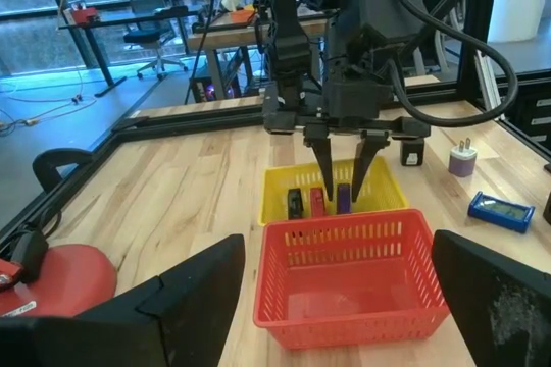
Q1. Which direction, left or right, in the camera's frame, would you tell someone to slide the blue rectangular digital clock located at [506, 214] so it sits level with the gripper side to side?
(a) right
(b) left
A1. b

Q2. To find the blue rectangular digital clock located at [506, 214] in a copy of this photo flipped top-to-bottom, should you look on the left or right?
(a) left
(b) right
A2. b

